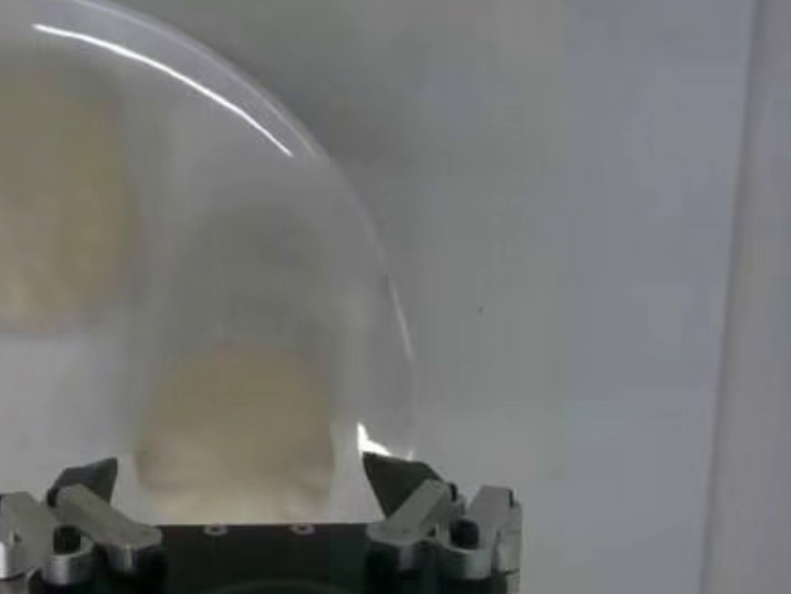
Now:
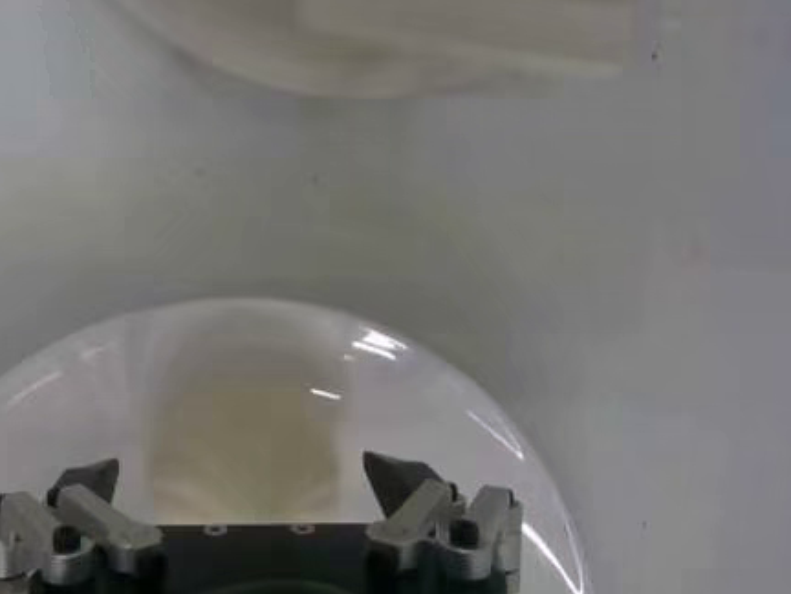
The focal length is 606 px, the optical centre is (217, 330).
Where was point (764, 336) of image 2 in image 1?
[611, 114]
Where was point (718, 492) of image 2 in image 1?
[557, 276]
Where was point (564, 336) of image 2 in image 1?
[402, 93]
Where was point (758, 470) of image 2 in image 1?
[598, 256]
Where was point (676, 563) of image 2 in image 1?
[511, 349]
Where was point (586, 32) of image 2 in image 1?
out of view
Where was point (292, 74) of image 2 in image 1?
out of view
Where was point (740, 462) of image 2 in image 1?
[580, 247]
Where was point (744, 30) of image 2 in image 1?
out of view
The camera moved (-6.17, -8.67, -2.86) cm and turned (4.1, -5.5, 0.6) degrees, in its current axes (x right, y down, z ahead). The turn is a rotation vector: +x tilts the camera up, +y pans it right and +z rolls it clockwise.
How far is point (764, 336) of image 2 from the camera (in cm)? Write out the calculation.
Match in image 1: (611, 114)
Lens distortion: too large to triangulate
Estimated depth ≈ 29.8 cm
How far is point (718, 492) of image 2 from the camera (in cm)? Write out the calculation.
Match in image 1: (557, 276)
Lens distortion: too large to triangulate
Estimated depth ≈ 29.5 cm
